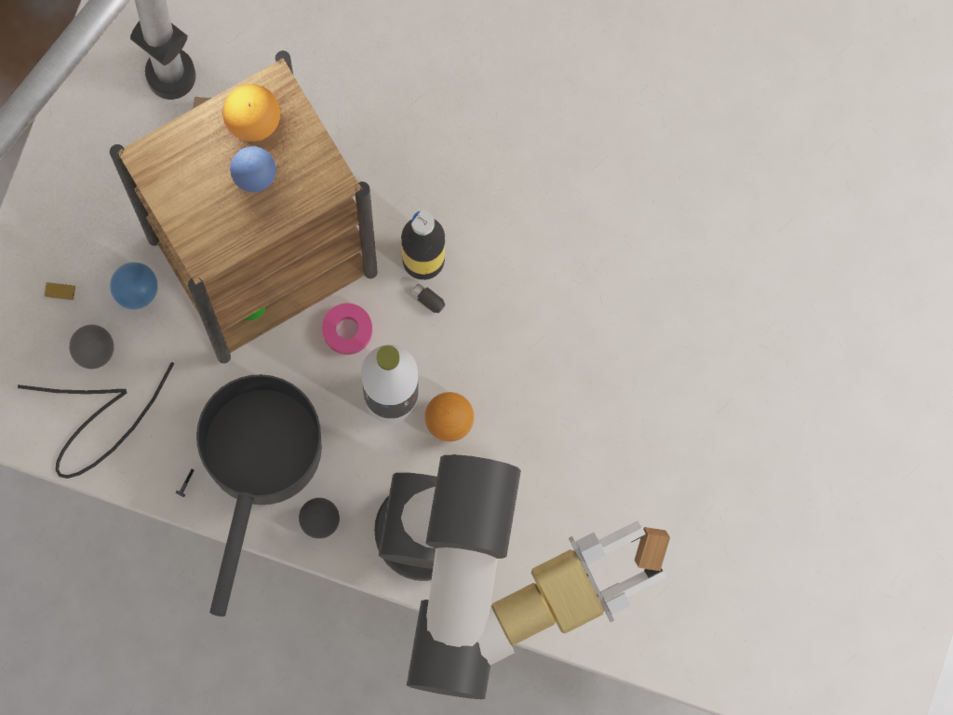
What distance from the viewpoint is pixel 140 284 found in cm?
393.9

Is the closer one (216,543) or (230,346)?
(230,346)

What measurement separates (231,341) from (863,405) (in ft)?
2.923

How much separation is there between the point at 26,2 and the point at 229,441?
1404 millimetres

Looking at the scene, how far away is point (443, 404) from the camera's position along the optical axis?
391.7 centimetres

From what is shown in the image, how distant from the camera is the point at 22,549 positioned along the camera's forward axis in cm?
487.6

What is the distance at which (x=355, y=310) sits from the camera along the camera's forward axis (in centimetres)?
398.3

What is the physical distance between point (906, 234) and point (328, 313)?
82.7 cm

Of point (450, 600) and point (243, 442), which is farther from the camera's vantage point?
point (243, 442)

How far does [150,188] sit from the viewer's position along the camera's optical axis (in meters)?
3.536

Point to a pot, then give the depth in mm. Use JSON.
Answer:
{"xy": [256, 454], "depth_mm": 3958}

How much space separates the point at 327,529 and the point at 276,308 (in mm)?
327

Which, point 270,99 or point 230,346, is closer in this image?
point 270,99

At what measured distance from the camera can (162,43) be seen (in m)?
3.840

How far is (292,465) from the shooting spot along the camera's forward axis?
3.956m

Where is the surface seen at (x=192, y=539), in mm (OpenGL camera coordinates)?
(-489, -313, -4883)

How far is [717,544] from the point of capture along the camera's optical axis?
12.953 ft

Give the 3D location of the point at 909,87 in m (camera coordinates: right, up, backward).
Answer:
(0.621, 0.388, -4.075)
